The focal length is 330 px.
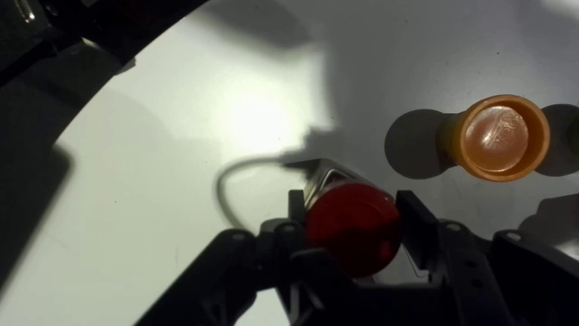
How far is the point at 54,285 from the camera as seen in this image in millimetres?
277

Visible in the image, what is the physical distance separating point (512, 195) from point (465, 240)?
16.7 cm

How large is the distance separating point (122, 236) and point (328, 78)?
0.675 feet

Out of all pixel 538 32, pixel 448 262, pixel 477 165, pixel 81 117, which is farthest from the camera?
pixel 81 117

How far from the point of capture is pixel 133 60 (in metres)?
0.254

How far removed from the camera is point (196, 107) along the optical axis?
25.5 cm

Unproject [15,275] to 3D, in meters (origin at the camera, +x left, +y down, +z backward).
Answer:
(0.231, 0.093, -0.279)

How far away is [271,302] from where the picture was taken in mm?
267

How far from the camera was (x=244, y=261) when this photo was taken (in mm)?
110

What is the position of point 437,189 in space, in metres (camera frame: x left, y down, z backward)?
(-0.110, 0.019, -0.250)

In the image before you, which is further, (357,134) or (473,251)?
(357,134)

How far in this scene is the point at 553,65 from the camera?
9.32 inches

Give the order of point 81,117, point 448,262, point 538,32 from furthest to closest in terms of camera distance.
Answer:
point 81,117 > point 538,32 > point 448,262

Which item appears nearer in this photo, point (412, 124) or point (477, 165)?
point (477, 165)

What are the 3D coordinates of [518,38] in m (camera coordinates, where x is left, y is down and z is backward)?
(-0.162, -0.090, -0.237)

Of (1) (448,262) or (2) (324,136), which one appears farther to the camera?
(2) (324,136)

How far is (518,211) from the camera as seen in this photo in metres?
0.248

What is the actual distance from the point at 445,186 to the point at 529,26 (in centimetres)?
12.7

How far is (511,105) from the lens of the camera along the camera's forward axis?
0.190 metres

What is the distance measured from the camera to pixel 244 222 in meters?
0.262

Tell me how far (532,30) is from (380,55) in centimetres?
10.7

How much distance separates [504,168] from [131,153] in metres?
0.260

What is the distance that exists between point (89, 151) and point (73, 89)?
0.049 meters
